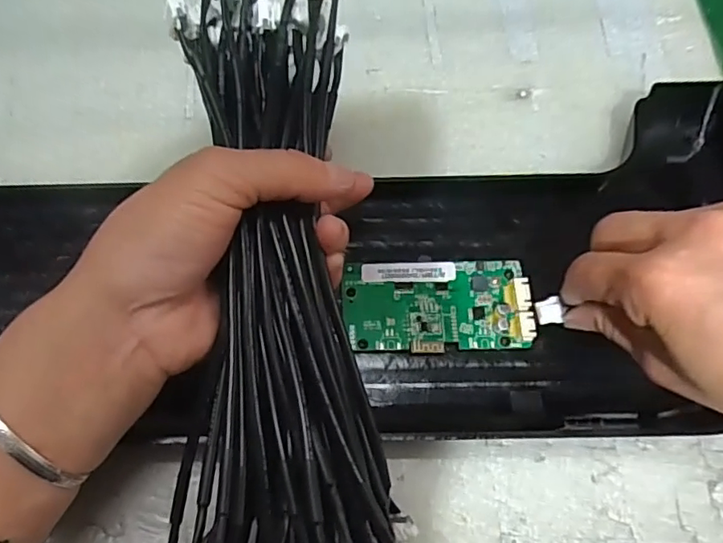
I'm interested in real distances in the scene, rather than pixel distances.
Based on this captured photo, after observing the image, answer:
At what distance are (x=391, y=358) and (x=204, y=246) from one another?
13.5 cm

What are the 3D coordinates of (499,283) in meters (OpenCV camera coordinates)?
(0.069, 0.008, 0.302)

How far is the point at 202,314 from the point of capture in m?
0.192

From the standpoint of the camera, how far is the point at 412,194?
0.321 metres

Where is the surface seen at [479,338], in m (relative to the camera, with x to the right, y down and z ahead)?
(0.058, 0.035, 0.291)

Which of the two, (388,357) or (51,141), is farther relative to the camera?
(51,141)

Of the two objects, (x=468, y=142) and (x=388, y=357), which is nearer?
(x=388, y=357)

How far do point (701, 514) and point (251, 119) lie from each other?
0.276m

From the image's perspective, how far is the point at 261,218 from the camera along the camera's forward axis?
207 mm

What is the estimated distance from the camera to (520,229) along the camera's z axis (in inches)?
12.65

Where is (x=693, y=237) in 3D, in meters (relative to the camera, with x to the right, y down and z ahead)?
(0.114, -0.010, 0.216)

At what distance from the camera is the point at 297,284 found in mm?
207

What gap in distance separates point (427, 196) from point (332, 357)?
5.63 inches

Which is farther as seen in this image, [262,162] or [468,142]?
[468,142]

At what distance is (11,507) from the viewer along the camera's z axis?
16.6 cm

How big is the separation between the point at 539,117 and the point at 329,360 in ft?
0.749

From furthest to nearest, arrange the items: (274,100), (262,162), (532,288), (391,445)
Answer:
1. (532,288)
2. (391,445)
3. (274,100)
4. (262,162)

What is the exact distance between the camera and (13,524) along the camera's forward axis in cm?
16.9

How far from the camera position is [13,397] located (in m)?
0.162

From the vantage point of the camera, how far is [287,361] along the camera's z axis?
7.84 inches

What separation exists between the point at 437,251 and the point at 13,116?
0.267m

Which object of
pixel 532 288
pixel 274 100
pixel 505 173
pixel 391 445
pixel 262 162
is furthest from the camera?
pixel 505 173

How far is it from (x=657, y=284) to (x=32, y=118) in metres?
0.336
